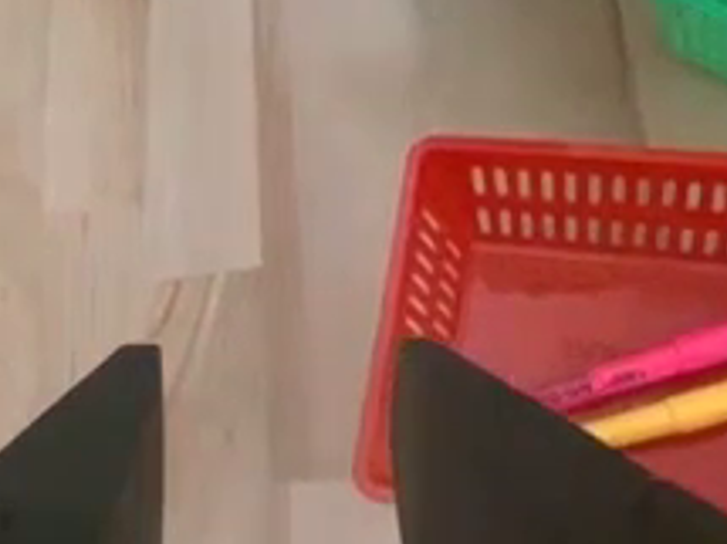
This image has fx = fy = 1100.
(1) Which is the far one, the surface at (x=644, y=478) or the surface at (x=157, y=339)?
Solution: The surface at (x=157, y=339) is further away.
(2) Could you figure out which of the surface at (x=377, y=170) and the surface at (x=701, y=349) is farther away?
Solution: That would be the surface at (x=377, y=170).
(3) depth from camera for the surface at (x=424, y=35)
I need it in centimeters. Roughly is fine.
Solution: Close to 43 centimetres.
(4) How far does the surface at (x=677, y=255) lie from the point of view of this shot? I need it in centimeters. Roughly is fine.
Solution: Close to 37 centimetres.
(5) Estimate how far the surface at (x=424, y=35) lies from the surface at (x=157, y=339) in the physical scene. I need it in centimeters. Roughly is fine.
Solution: It's about 16 centimetres.
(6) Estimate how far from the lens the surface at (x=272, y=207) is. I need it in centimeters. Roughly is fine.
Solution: That's 41 centimetres.
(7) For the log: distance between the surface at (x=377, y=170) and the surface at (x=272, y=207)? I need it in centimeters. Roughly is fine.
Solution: Best guess: 4 centimetres.
